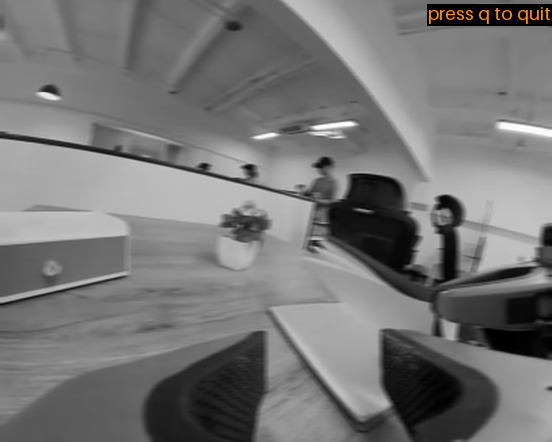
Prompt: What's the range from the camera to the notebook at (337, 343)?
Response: 22 centimeters.

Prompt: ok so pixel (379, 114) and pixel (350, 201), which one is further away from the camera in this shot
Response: Pixel (379, 114).

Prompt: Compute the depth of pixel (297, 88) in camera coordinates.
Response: 394 centimeters.

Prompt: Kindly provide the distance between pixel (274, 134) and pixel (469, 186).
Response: 514 centimeters.

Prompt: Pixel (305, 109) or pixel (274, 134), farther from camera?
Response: Pixel (274, 134).

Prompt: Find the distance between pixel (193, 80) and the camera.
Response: 439 centimeters.

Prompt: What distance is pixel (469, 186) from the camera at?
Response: 292 centimeters.

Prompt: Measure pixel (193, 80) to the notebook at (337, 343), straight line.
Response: 582 centimeters.

